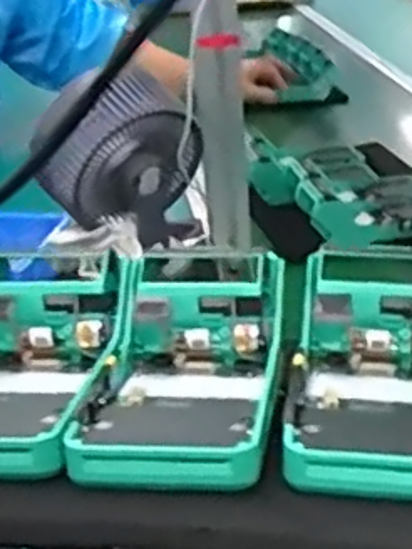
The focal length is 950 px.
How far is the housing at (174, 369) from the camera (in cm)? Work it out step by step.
Opposite edges: (173, 250), (173, 490)
Actual size ≈ 10.6 cm
Apparent size = 490 − 250 = 240 px
Depth = focal length × actual size ÷ apparent size = 950 × 10.6 ÷ 240 = 42.0 cm
